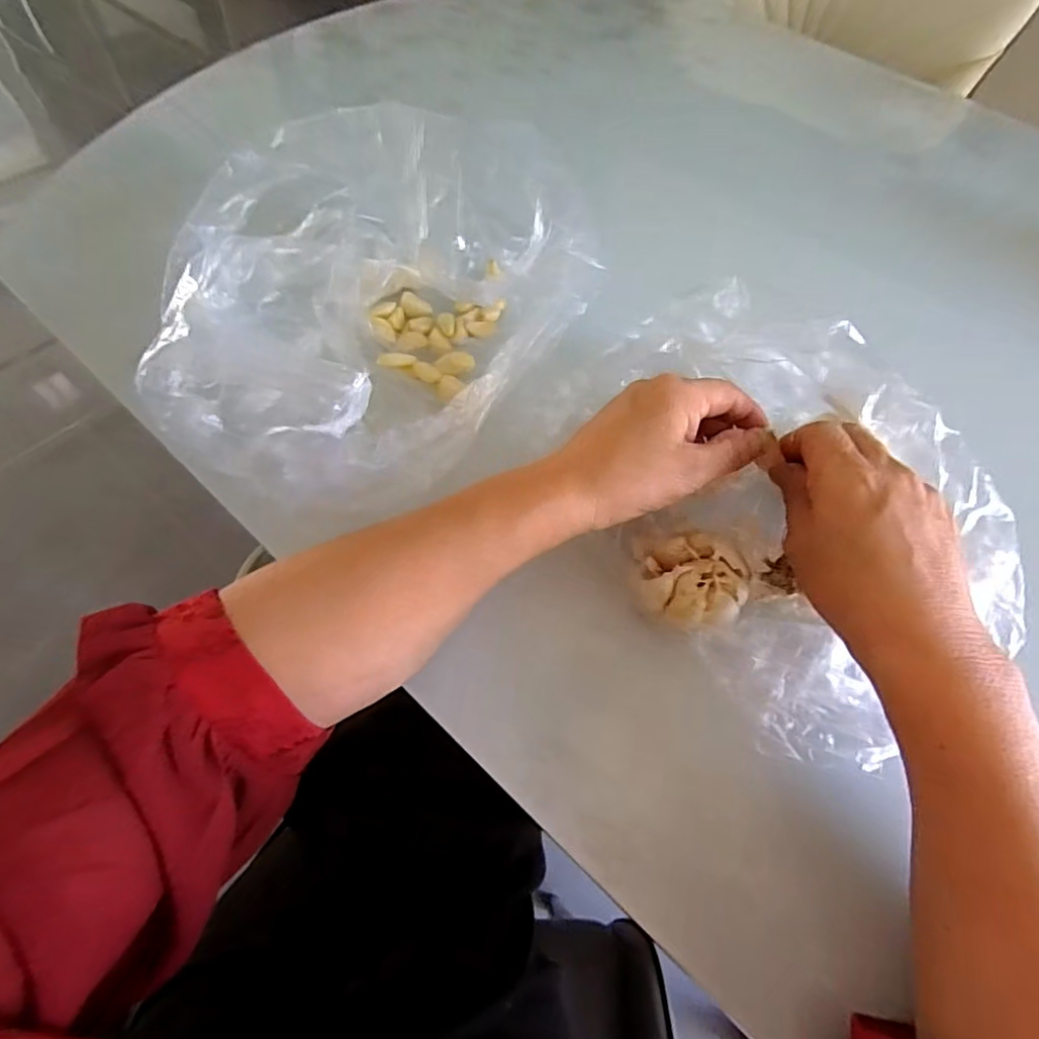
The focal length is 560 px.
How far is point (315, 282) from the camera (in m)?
0.269
